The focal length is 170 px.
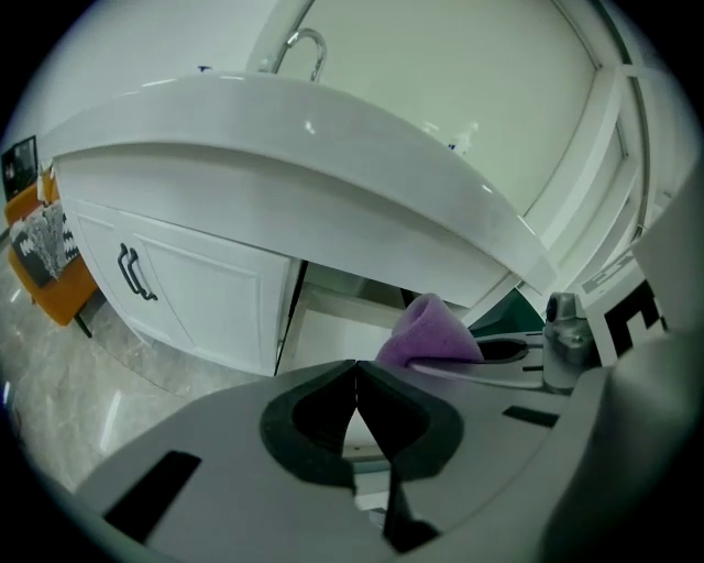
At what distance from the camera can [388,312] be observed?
0.941 feet

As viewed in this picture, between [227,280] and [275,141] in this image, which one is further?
[227,280]

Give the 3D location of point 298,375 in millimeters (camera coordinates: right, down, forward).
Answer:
(-29, 50, 77)

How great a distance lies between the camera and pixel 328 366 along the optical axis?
94 millimetres

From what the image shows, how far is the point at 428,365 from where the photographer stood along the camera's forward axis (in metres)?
0.107

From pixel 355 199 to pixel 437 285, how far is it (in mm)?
152

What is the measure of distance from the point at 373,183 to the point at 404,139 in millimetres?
32

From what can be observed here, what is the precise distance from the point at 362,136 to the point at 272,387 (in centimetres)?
13.5

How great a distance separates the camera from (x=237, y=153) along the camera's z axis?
9.9 cm

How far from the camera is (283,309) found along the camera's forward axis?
0.786ft

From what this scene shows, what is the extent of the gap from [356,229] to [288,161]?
0.279ft

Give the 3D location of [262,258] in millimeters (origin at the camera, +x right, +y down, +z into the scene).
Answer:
(-101, -23, 169)

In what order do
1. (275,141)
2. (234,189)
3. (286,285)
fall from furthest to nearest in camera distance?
(286,285)
(234,189)
(275,141)

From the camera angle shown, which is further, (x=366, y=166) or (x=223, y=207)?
(x=223, y=207)

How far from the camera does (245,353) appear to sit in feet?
1.107

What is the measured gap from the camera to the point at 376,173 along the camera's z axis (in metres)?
0.089

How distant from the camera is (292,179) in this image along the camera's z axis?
11.9 centimetres
